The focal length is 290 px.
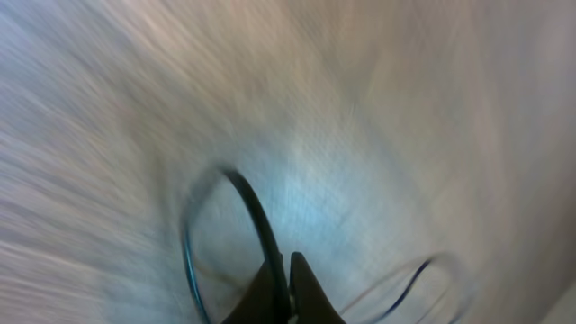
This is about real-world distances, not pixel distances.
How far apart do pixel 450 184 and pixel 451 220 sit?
0.047 m

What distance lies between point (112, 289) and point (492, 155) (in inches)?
11.88

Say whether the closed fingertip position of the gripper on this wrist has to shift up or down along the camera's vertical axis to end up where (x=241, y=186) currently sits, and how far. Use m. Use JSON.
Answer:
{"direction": "up", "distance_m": 0.022}

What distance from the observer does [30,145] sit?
0.097 m

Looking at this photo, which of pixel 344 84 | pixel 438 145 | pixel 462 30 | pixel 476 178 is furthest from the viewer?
pixel 476 178

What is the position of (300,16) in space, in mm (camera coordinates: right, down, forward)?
(5, -64, 126)

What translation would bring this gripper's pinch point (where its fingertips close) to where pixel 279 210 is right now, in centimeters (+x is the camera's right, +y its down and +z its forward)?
(-0.4, -0.7, 6.7)

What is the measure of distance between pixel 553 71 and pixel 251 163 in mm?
290

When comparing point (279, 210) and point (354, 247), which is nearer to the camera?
point (279, 210)

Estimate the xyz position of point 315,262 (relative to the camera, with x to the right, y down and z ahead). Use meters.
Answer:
(0.018, 0.066, 0.195)

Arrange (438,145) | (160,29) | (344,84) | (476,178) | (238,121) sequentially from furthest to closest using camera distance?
(476,178) → (438,145) → (344,84) → (238,121) → (160,29)

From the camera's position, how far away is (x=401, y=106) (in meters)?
0.179

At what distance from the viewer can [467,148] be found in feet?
0.776

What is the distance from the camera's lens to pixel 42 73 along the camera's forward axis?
9.2 cm

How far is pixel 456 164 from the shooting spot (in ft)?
0.777

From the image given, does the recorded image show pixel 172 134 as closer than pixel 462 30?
Yes

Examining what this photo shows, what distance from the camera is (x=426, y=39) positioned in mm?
168

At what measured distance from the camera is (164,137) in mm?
118

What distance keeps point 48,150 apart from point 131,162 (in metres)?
0.026

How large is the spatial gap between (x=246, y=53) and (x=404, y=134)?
119mm

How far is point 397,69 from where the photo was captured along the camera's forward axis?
166 mm

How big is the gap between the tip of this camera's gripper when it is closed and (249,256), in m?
0.075

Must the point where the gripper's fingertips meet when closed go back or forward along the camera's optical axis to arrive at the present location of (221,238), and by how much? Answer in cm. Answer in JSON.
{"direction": "forward", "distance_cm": 5.5}

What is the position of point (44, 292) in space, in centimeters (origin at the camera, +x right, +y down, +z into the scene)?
(-9.9, 5.3, 11.8)

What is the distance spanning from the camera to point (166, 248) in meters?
0.137

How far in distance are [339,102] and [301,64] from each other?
0.104 ft

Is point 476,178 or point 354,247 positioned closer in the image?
point 354,247
